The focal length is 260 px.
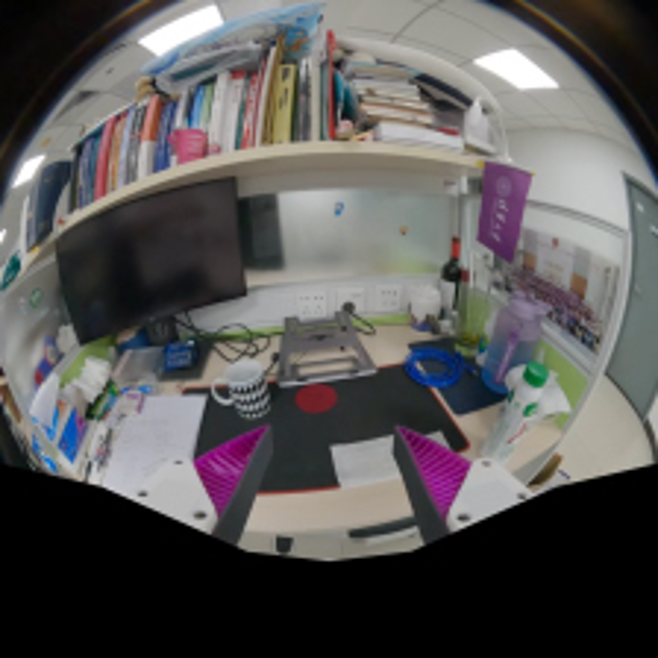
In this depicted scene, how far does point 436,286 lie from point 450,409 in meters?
0.457

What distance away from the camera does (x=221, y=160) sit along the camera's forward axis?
353mm

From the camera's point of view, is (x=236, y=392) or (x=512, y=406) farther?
(x=236, y=392)

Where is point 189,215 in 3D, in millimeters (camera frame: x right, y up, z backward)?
(-339, 268, -505)

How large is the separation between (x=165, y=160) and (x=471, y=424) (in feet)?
2.789

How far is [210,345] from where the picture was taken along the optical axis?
71.3cm

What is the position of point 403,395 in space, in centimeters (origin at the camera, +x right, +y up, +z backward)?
(15.8, -14.5, -52.5)

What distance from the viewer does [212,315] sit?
28.67 inches

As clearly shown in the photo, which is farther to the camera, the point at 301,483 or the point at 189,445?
the point at 189,445

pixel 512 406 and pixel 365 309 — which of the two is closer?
pixel 512 406

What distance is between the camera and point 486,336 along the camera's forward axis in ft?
1.840

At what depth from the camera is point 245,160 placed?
1.185 feet

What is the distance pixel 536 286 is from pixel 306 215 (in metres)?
0.612

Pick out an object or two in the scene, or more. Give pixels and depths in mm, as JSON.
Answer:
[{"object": "shelf", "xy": [280, 157], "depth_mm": 376}, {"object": "mug", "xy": [242, 386], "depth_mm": 439}, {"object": "grey mat", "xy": [359, 415], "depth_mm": 484}, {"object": "desk", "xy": [339, 506], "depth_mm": 315}, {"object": "dark bottle", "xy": [450, 283], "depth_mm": 704}, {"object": "black monitor", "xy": [148, 259], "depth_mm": 496}]

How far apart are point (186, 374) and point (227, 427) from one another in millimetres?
236

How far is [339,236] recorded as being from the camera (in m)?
0.699

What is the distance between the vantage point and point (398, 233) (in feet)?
2.341

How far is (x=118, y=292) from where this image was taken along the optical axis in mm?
476
